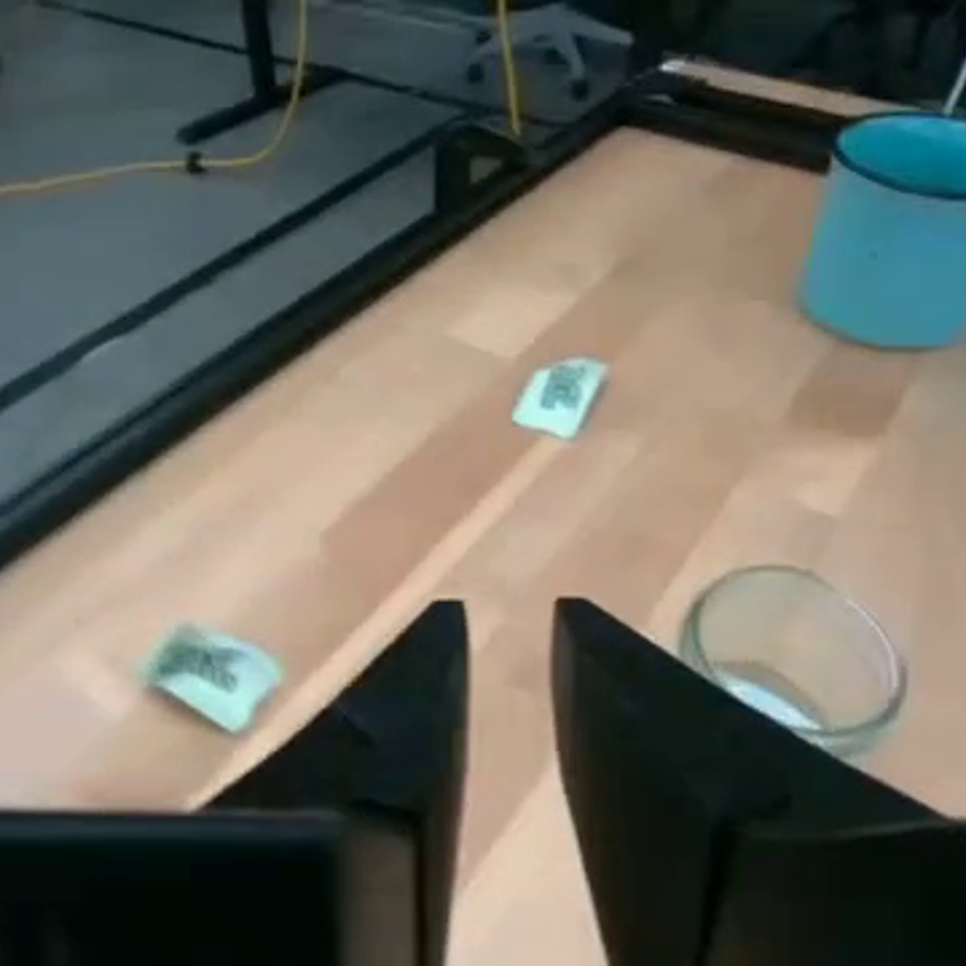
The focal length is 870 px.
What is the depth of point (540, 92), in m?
2.850
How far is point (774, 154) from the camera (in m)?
0.670
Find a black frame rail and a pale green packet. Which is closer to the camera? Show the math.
Black frame rail: at (669, 105), depth ≈ 71.7 cm
Pale green packet: at (210, 669), depth ≈ 34.0 cm
Comparison: 34.0 < 71.7
Closer to the camera: pale green packet
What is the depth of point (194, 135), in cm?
269.6
